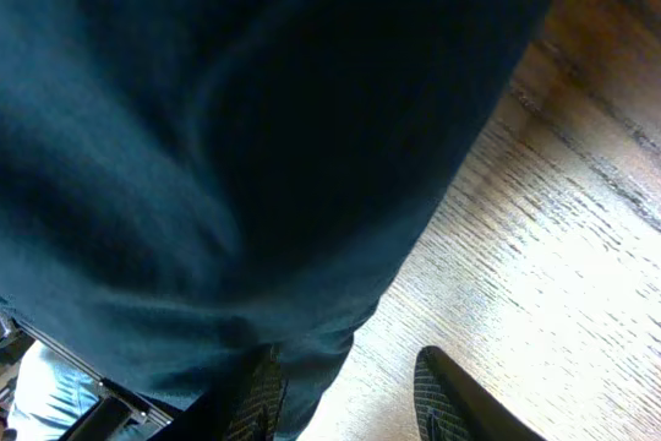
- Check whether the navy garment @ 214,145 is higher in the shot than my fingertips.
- Yes.
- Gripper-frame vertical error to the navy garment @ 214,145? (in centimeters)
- Up by 4.9 cm.
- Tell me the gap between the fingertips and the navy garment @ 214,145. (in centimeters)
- Around 6.0 cm.
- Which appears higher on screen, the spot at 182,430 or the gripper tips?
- The gripper tips.
